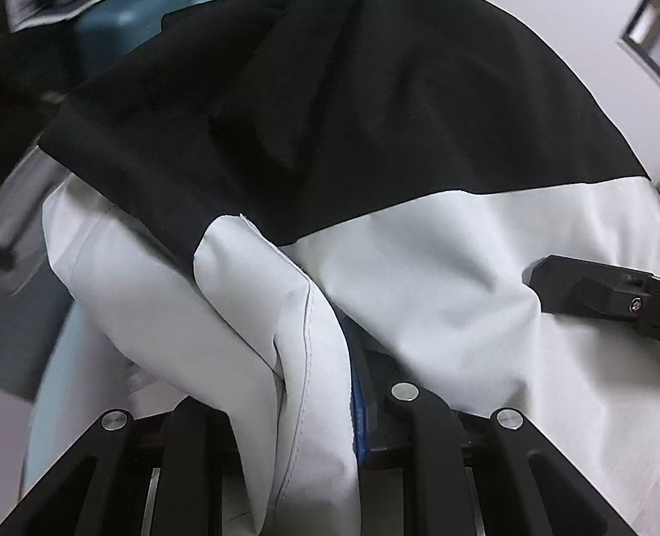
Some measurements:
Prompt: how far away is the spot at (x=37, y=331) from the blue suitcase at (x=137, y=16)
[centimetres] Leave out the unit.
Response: 54.0

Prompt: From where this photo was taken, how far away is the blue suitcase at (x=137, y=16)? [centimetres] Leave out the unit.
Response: 39.6

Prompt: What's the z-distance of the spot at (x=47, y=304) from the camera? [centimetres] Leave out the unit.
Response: 37.4

